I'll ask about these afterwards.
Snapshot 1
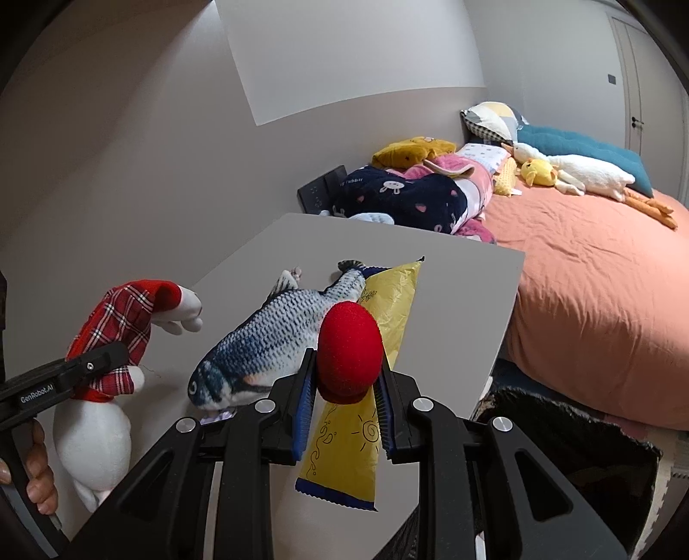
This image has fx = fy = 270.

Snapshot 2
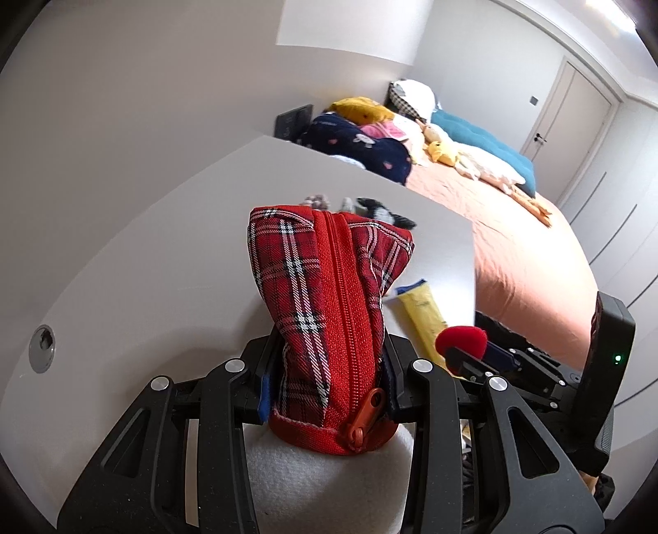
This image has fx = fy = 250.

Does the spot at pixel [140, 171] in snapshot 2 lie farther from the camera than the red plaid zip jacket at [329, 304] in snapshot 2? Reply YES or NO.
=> YES
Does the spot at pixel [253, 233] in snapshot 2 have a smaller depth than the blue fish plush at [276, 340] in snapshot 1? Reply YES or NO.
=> YES
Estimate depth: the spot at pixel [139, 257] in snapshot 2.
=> 256 mm
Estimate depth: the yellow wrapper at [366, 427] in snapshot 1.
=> 112 mm
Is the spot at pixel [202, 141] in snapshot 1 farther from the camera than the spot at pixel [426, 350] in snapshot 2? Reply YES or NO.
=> YES
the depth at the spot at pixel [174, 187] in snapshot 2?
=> 347 mm
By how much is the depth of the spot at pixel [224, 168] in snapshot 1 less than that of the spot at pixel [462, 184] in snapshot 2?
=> 796 mm
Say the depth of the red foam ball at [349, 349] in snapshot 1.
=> 93 mm
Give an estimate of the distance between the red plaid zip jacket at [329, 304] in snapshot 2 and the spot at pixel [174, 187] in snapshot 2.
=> 390 mm
